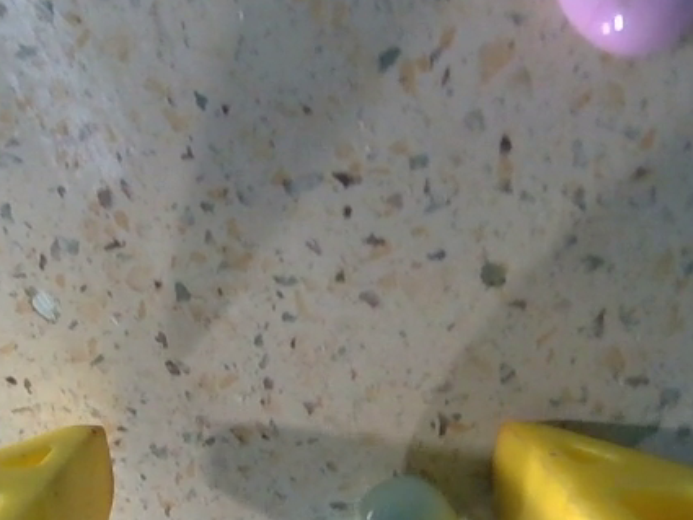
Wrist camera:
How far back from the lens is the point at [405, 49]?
Approximately 0.073 m.
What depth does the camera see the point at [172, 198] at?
Approximately 0.082 m.
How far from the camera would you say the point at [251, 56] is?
Approximately 0.074 m.
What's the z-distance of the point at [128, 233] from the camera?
Approximately 0.084 m.
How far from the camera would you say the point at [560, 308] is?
Approximately 0.086 m.
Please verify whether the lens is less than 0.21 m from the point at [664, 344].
Yes.
